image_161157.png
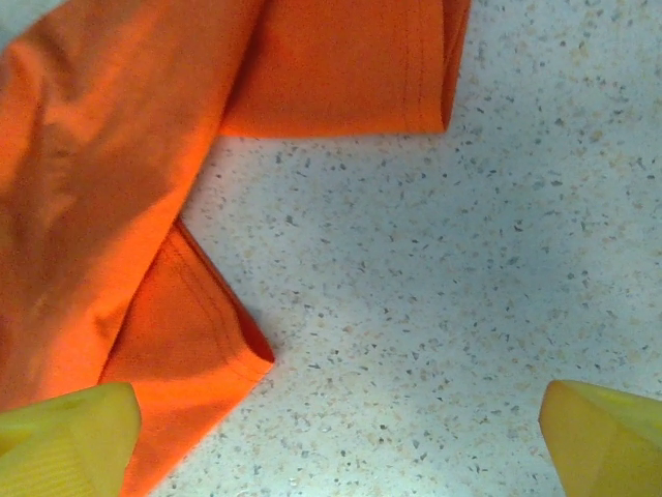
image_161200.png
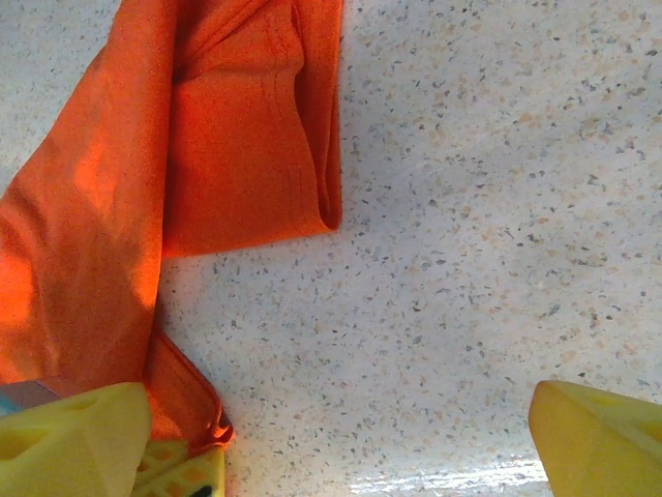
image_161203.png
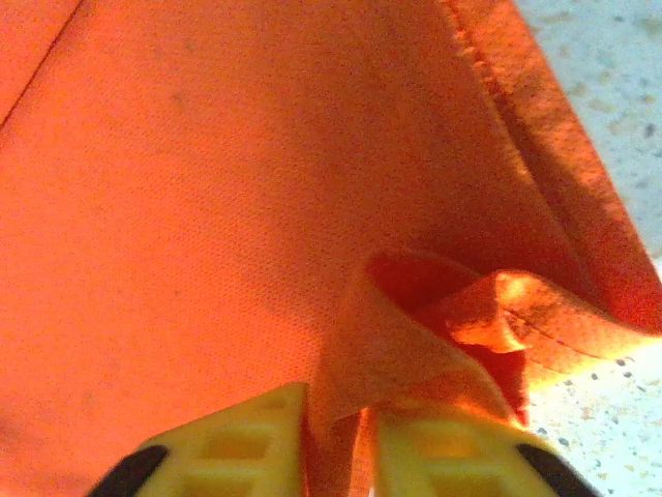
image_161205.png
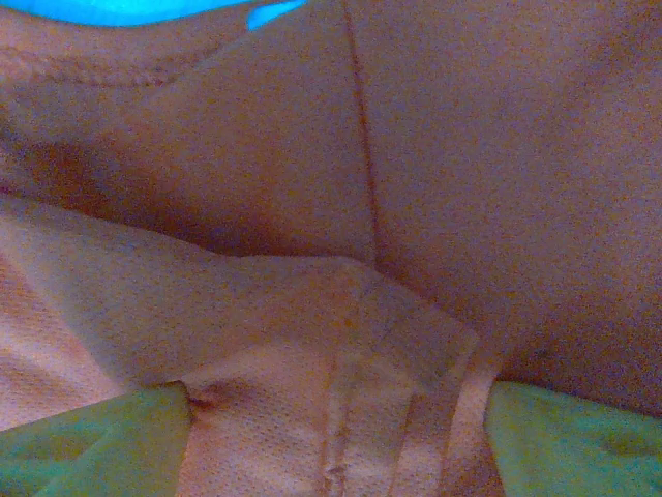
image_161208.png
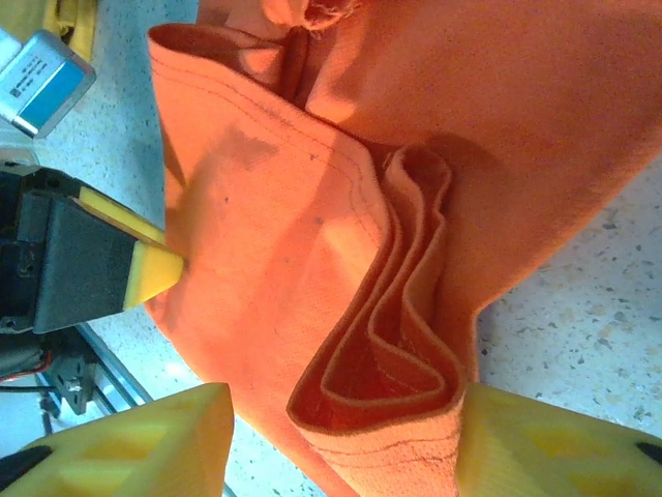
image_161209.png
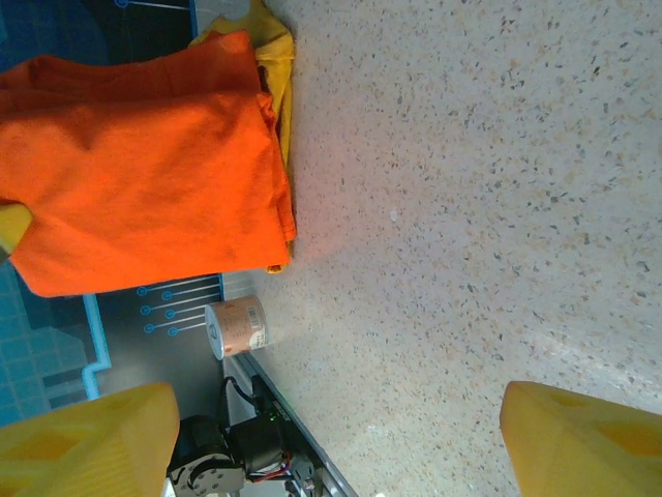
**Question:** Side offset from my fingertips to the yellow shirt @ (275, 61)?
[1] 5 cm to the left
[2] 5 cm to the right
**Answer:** 1

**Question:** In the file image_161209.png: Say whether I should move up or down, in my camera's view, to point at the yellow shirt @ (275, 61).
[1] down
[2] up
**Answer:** 2

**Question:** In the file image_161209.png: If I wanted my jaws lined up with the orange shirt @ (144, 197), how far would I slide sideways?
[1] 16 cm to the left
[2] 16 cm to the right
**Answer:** 1

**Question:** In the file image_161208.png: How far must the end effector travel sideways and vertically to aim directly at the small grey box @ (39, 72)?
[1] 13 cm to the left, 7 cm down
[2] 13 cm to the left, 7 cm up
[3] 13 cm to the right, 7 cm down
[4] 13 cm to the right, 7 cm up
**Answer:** 2

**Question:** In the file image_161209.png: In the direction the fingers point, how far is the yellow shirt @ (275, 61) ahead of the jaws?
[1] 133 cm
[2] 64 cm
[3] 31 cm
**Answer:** 3

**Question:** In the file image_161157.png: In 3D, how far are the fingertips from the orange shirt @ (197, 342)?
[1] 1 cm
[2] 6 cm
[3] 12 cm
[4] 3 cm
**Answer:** 3

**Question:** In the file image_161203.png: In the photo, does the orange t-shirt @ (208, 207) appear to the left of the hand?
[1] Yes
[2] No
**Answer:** 1

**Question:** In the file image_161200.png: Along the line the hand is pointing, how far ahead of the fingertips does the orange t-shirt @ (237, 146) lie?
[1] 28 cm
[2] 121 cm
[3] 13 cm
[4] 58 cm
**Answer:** 3

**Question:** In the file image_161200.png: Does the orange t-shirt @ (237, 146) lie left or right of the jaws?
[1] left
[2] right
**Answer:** 1

